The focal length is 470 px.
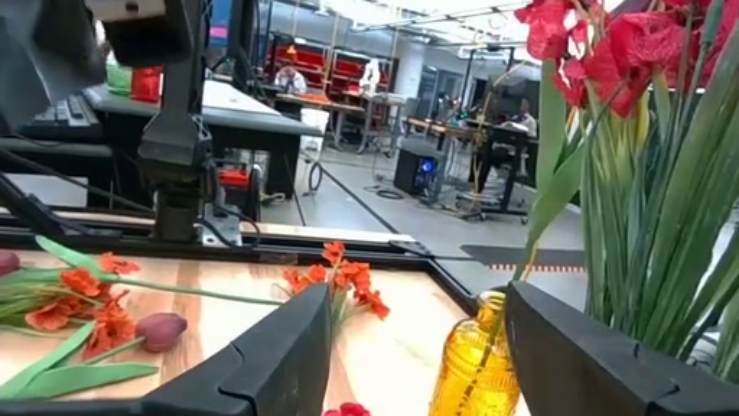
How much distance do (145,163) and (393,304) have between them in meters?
0.352

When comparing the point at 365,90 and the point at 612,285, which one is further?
the point at 365,90

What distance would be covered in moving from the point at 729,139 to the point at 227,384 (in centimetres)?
13.4

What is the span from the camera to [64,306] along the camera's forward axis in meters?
0.427

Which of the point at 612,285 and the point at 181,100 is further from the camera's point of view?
the point at 181,100

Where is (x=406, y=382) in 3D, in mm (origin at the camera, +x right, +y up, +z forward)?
(35, -166, 440)

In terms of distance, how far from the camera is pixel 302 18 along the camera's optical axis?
502.5 centimetres

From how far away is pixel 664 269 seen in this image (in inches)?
4.95

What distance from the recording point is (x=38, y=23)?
7.61 inches

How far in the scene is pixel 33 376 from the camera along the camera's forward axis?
0.347m

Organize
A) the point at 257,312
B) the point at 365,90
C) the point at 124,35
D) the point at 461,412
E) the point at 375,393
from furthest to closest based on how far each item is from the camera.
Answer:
the point at 365,90 > the point at 257,312 > the point at 375,393 > the point at 461,412 > the point at 124,35

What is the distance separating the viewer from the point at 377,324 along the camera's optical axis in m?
0.543

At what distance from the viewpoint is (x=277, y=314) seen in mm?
85

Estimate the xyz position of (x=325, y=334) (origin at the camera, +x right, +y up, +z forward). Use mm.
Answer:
(-9, -27, 99)

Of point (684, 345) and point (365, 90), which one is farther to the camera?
point (365, 90)

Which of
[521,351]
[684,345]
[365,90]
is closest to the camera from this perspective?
[521,351]

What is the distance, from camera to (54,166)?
2.676 feet

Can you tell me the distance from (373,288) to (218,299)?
207 millimetres

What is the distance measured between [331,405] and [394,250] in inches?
15.45

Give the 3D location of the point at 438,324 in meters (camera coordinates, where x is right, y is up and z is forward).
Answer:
(0.084, -0.143, 0.571)

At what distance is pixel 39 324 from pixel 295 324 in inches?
17.07

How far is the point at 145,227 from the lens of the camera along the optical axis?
635 mm

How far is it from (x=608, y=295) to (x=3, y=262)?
54.5cm
